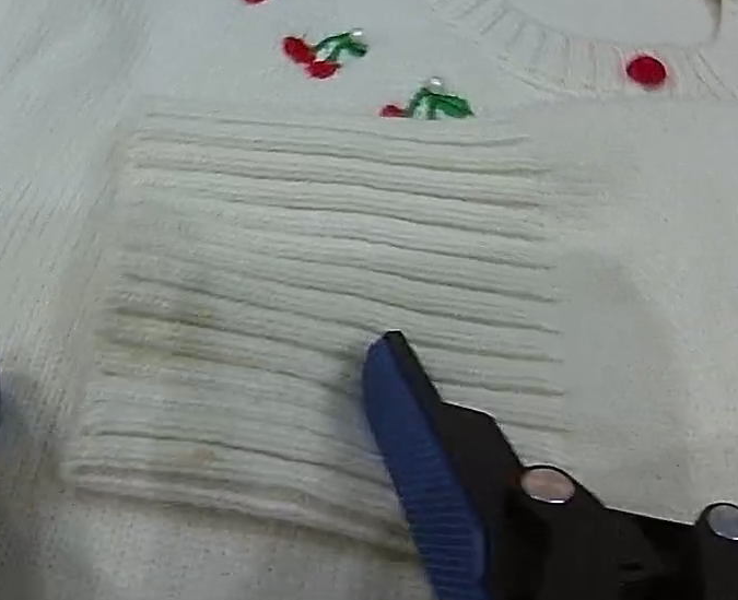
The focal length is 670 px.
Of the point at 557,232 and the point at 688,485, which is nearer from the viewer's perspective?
the point at 688,485

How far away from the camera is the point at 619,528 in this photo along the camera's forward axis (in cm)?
8.4

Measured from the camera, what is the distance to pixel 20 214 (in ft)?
0.40

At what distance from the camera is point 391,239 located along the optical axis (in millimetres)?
134

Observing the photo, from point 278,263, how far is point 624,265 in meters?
0.07

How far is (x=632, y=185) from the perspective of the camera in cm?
14.9

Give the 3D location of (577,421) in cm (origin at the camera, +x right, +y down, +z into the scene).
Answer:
(3.8, 2.2, 11.8)

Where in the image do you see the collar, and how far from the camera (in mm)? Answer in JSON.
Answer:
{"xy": [564, 1], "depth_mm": 194}

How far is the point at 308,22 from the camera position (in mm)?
168

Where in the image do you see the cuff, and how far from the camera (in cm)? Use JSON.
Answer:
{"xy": [313, 296], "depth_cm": 12.4}

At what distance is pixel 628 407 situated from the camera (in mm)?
120

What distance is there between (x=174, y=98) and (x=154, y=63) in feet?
0.04

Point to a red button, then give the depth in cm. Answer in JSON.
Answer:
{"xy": [646, 72], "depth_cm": 17.1}

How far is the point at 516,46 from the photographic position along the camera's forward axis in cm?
17.3

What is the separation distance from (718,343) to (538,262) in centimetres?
4.4

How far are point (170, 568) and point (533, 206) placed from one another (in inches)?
3.95

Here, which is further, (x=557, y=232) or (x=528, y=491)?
(x=557, y=232)

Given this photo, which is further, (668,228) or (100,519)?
(668,228)

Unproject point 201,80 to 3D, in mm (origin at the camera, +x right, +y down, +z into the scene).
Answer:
(-39, -52, 151)

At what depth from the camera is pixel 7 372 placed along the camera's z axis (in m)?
0.10
